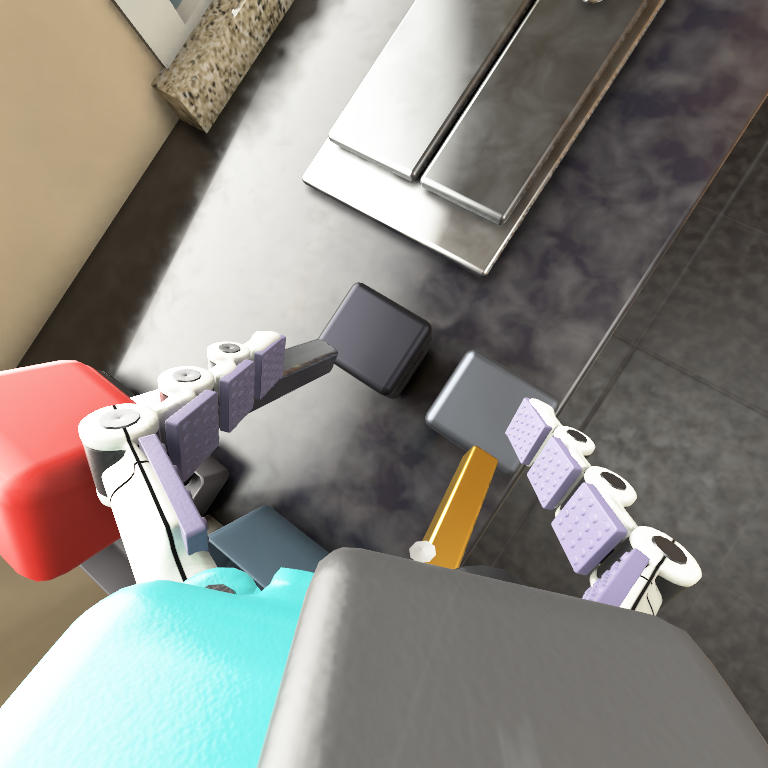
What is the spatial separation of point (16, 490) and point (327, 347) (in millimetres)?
170

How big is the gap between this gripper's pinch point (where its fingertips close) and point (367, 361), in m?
0.163

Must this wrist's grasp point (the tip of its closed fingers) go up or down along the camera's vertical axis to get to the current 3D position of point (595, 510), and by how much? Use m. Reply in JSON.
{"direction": "down", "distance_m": 0.037}

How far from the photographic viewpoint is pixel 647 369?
3.781ft

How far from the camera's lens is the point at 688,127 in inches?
14.20

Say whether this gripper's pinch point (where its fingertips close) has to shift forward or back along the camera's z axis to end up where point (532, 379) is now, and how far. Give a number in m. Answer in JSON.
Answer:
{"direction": "forward", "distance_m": 0.209}

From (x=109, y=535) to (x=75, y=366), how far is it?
0.195ft

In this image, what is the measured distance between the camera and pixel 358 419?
0.385 m

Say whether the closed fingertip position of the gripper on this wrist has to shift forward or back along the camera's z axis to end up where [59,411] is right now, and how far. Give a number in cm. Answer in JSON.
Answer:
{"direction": "back", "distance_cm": 5.9}

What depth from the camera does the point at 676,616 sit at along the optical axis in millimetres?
1060

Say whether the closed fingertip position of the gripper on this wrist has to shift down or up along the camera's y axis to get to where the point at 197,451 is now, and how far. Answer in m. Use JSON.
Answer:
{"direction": "down", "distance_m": 0.019}

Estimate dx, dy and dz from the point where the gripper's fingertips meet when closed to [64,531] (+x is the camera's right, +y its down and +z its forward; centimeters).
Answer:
(-10.0, 4.1, -6.2)

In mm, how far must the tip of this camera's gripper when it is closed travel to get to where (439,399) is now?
155

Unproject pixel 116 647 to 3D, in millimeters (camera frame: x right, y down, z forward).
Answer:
(-27, 26, 30)

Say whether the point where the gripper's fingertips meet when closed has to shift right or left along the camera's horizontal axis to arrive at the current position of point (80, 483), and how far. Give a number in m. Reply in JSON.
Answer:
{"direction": "left", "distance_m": 0.092}

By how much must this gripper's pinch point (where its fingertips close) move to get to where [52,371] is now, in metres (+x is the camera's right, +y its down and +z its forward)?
(-0.118, -0.005, -0.049)

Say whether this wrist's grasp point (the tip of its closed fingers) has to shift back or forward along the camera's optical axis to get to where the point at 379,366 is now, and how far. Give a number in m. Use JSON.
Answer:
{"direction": "forward", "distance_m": 0.156}

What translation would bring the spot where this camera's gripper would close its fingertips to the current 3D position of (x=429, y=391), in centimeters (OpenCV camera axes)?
(4.8, 0.8, 22.6)

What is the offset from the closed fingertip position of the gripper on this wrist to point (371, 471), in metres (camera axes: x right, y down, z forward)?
(-0.024, 0.107, 0.226)
